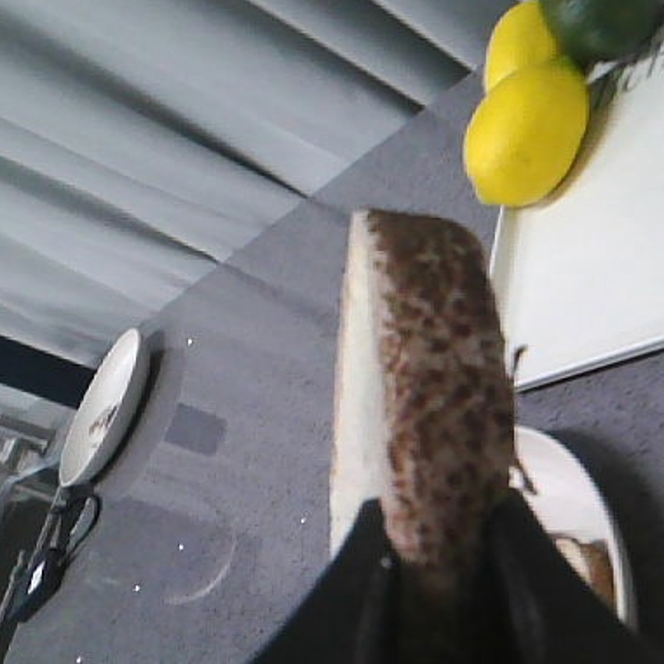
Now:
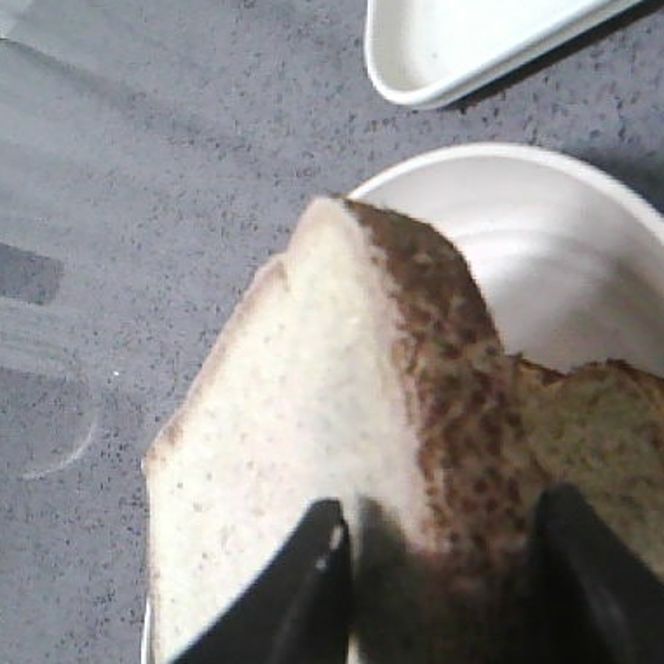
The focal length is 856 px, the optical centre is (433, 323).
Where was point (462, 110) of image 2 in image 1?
[525, 394]
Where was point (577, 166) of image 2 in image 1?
[561, 447]
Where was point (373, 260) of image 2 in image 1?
moved
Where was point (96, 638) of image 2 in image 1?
out of view
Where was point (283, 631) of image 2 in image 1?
on the gripper
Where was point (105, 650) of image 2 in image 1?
out of view
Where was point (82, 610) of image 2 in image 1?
out of view
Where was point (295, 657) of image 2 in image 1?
on the gripper
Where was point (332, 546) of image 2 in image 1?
on the gripper
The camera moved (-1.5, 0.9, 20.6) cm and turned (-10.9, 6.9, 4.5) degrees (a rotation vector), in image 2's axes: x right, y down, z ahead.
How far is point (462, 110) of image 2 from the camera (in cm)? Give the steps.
Match in image 1: (525, 394)
Lens distortion: small
With the camera's turn undone = (525, 394) rotated by (10.9, -6.9, -4.5) degrees = (420, 227)
Shift in y = 227 - 110 = 117 px
Pixels from centre = 227 - 323 = -96 px
Depth = (focal length · move down - pixels from centre · move ahead) / shift = (856 · 0.9 - (-96) · 20.6) / 117 = (770.4 - (-1977.6)) / 117 = 2748 / 117 = 23.5 cm
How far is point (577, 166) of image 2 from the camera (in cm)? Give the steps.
Match in image 1: (561, 447)
Lens distortion: small
With the camera's turn undone = (561, 447) rotated by (10.9, -6.9, -4.5) degrees = (459, 277)
Shift in x = 459 - 577 = -118 px
Pixels from centre = 459 - 433 = 26 px
Depth = (focal length · move right - pixels from centre · move ahead) / shift = (856 · (-1.5) - 26 · 20.6) / (-118) = (-1284 - 535.6) / (-118) = -1819.6 / (-118) = 15.4 cm
